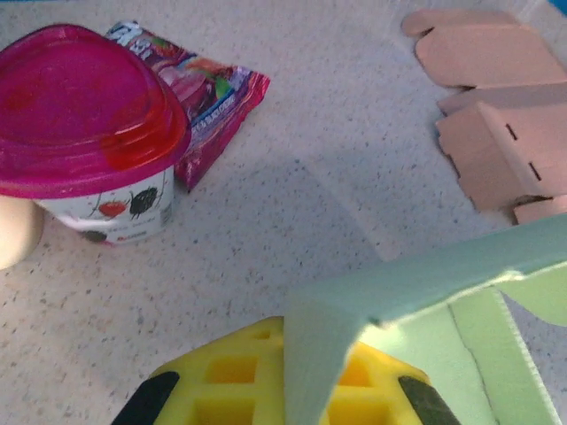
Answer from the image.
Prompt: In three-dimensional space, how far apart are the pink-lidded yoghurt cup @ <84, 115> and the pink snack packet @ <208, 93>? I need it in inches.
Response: ~5.1 in

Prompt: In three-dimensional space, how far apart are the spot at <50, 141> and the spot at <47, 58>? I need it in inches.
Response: ~2.0 in

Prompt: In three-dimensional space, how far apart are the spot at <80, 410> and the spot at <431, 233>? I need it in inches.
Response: ~10.6 in

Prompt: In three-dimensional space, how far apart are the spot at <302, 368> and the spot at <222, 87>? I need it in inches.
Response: ~10.0 in

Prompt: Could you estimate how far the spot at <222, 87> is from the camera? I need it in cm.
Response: ~27.6 cm

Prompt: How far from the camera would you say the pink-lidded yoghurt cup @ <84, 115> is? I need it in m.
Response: ~0.151 m

